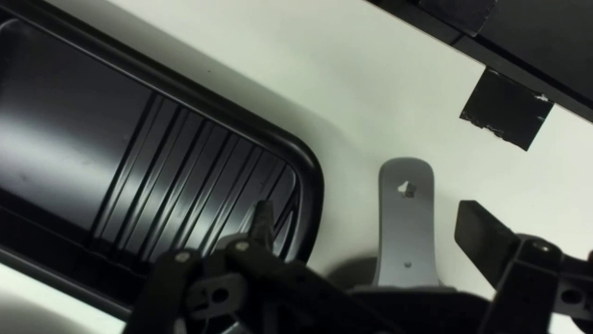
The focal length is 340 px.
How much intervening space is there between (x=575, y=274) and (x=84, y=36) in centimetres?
24.9

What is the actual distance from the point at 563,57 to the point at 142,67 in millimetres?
285

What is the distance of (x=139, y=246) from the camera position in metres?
0.238

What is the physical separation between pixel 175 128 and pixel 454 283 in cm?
22.0

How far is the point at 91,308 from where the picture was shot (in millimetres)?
249

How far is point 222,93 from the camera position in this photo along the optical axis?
219mm

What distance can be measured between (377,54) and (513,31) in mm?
112

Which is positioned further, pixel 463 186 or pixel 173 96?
pixel 463 186

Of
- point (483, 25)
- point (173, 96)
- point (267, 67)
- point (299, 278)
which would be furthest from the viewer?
point (483, 25)

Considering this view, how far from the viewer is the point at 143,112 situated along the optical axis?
22.2cm

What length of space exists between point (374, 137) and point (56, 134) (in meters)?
0.210

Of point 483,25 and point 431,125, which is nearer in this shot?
point 431,125

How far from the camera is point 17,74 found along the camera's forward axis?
0.220m

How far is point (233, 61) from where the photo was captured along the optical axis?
0.216 meters

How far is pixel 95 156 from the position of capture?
0.228m

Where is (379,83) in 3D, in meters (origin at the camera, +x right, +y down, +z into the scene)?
(0.052, -0.053, 0.215)

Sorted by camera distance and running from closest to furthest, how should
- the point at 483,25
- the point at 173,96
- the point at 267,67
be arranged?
the point at 173,96 < the point at 267,67 < the point at 483,25

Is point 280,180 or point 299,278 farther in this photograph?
point 280,180

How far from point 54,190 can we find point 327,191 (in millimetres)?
187

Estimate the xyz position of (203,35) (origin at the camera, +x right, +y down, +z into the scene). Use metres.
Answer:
(-0.059, -0.083, 0.214)

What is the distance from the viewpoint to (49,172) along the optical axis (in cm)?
23.1

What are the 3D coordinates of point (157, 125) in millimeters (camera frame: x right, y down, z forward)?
(-92, -28, 223)

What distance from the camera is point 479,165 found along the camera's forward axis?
22.4 cm
